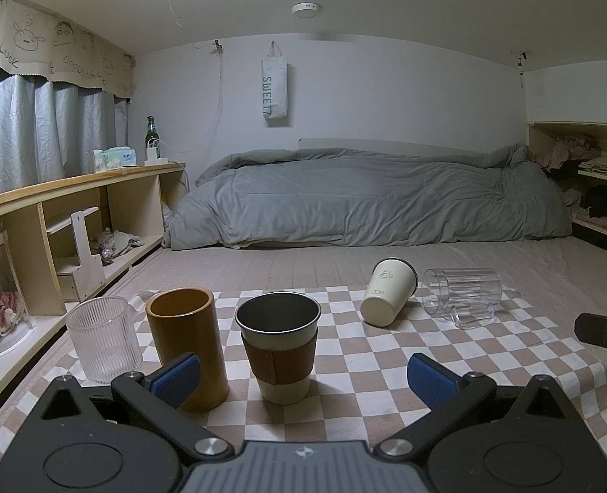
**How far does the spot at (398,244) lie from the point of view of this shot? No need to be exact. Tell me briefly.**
Approximately 1.17 m.

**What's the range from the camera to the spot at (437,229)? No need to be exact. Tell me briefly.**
1.19 m, roughly.

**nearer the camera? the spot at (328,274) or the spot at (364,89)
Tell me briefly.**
Should be the spot at (328,274).

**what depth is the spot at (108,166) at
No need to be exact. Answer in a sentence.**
The spot at (108,166) sits about 0.96 m away.

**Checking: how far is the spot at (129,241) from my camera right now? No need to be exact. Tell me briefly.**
Roughly 0.99 m from the viewpoint.

